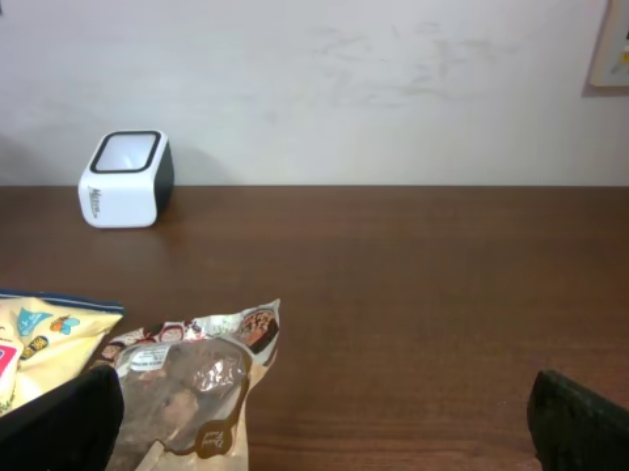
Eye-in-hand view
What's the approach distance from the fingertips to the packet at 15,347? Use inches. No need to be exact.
6
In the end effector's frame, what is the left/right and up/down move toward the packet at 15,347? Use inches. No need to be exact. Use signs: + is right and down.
(-8, 5)
